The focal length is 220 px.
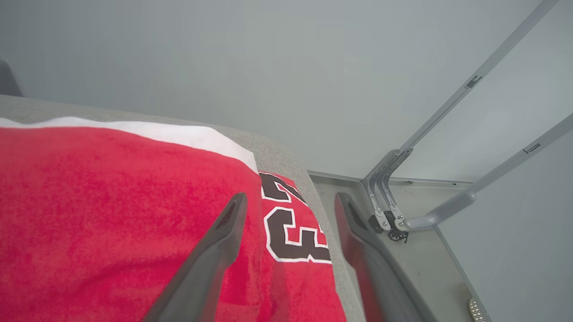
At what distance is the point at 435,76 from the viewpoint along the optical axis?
558 millimetres

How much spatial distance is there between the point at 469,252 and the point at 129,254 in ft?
3.013

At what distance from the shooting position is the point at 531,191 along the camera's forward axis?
1.867 ft

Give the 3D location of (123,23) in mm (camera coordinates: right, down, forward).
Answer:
(-286, -273, 374)

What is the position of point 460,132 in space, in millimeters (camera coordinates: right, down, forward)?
(616, -164, 761)

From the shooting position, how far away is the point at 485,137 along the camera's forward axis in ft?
2.656

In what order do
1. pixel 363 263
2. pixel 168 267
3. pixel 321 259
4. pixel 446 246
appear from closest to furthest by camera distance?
pixel 363 263, pixel 168 267, pixel 321 259, pixel 446 246

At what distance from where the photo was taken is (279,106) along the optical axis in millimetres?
560

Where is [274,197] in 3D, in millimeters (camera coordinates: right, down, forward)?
(-10, 17, 189)

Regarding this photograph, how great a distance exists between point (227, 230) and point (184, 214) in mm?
49

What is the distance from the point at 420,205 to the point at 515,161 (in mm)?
433

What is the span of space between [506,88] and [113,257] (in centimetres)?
96.1

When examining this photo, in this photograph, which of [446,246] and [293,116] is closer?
[293,116]

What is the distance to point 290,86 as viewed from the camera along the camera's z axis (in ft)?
1.710

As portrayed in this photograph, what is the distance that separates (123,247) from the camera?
10.1 centimetres

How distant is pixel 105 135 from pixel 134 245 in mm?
62

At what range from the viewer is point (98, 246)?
3.79 inches

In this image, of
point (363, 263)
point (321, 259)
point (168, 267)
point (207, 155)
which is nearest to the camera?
point (363, 263)

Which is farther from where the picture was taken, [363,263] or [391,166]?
[391,166]

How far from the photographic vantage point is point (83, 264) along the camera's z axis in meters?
0.091

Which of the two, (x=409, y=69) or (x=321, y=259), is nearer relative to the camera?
(x=321, y=259)

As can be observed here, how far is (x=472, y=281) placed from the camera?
2.197 feet

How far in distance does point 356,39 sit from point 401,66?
14.6 cm
